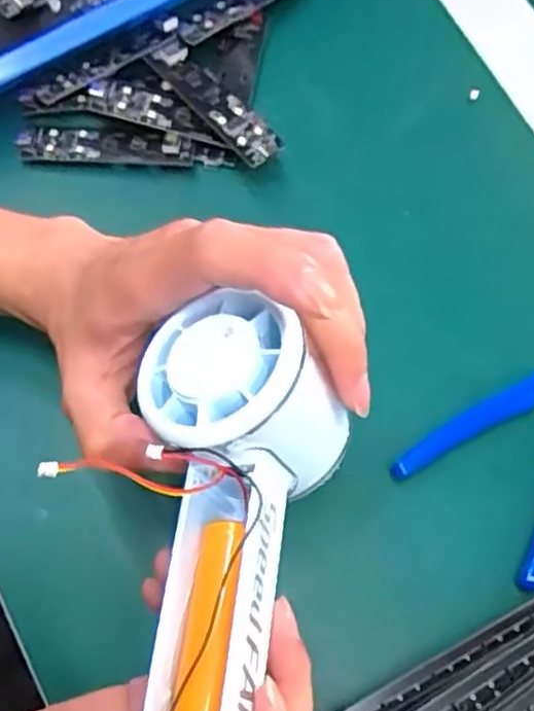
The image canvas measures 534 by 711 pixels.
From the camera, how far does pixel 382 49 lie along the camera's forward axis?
42.5cm

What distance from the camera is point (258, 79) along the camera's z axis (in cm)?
41.9

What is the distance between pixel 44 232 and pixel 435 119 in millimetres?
222

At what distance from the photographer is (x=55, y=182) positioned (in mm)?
395

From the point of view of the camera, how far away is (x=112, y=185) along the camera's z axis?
39.6cm

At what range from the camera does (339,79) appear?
16.40 inches

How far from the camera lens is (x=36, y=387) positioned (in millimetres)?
342

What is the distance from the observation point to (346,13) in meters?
0.435

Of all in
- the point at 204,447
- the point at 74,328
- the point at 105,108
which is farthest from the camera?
the point at 105,108

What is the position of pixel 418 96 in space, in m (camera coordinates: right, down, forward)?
(0.079, -0.134, 0.416)

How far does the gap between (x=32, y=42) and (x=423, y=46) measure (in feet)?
0.687

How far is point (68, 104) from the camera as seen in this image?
399 millimetres

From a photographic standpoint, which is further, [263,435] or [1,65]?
[1,65]

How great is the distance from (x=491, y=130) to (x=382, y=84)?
0.063 metres

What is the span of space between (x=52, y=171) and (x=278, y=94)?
5.08 inches

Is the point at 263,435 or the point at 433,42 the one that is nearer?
the point at 263,435

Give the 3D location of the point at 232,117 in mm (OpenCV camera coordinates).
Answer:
(-20, -118, 389)

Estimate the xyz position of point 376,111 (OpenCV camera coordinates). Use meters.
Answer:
(0.056, -0.126, 0.412)

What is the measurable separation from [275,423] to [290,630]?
6.5cm

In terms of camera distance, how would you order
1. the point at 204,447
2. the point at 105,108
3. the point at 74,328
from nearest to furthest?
1. the point at 204,447
2. the point at 74,328
3. the point at 105,108

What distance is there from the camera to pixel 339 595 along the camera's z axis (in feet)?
1.049
